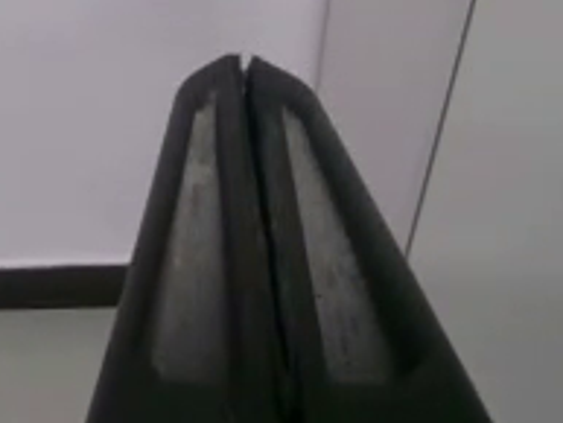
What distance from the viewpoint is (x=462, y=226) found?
53.8cm

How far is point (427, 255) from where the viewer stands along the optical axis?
55.3cm

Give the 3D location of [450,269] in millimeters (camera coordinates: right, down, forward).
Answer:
(95, 32, 569)

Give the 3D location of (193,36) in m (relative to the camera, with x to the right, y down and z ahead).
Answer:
(-0.067, -0.132, 0.703)

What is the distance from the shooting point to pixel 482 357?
653 mm

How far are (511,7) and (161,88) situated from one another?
36.3 centimetres

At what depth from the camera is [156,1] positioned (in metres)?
0.675

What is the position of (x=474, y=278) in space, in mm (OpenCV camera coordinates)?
(110, 38, 581)

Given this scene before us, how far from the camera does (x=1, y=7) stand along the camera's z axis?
0.659 m

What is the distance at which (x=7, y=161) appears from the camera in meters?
0.769

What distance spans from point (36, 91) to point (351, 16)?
257 millimetres

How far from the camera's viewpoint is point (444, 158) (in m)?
0.491

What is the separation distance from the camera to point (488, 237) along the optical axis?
55.0 cm

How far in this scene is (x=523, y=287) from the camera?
23.46 inches
